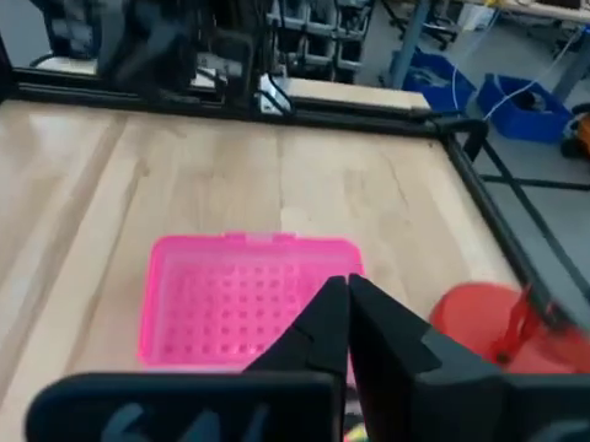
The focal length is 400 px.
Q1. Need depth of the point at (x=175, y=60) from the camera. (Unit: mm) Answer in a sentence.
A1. Measured from the camera, the point at (x=175, y=60) is 340 mm away.

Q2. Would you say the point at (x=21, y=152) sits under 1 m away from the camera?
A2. Yes.

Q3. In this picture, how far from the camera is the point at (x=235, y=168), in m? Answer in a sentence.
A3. From where the picture was taken, the point at (x=235, y=168) is about 0.564 m away.

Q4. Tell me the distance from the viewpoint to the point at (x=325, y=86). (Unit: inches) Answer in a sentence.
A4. From the lens, the point at (x=325, y=86) is about 29.9 in away.

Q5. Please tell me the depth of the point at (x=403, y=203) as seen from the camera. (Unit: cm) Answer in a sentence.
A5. The point at (x=403, y=203) lies at roughly 56.4 cm from the camera.

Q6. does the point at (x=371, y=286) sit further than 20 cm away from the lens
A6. No.

